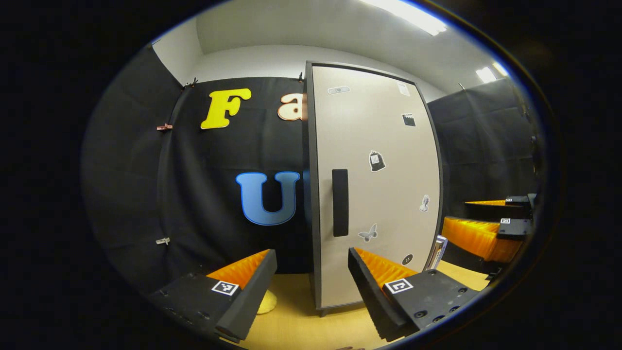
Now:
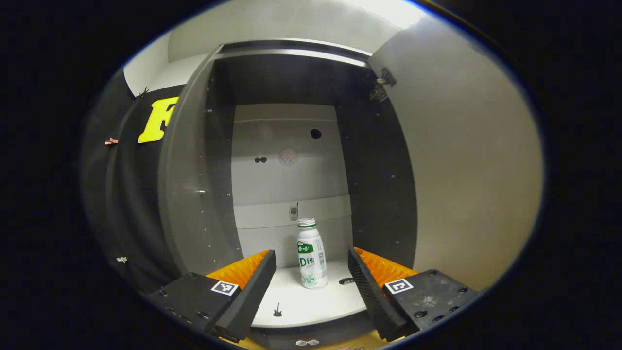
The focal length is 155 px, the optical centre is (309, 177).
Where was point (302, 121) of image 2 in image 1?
hidden
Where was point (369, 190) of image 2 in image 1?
hidden
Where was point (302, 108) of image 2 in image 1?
hidden
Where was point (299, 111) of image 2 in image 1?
hidden
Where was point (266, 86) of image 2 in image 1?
hidden
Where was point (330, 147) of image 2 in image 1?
hidden
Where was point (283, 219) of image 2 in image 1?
hidden
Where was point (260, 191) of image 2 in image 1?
hidden
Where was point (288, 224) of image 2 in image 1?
hidden
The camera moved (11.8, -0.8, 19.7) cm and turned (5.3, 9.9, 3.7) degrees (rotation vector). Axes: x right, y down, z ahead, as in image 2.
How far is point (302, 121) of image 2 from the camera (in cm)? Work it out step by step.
Same point in image 1: hidden, so can't triangulate
Estimated depth ≈ 52.0 cm
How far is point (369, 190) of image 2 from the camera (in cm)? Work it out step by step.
Same point in image 1: hidden, so can't triangulate
Estimated depth ≈ 39.7 cm
